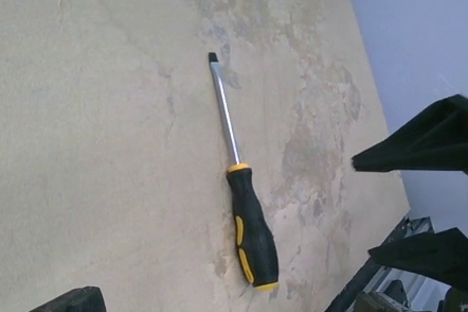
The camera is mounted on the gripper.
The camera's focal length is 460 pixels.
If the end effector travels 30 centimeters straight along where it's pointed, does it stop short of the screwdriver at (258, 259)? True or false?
false
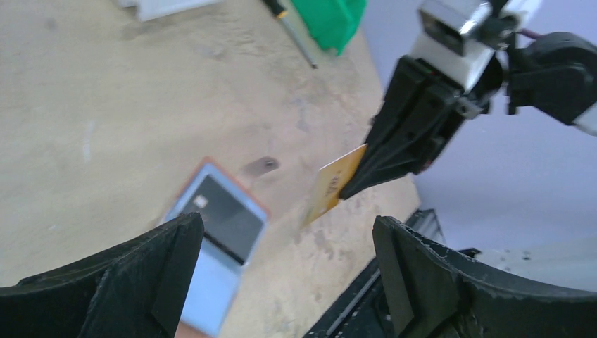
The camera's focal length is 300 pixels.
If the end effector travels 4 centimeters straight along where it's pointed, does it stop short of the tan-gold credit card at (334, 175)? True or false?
true
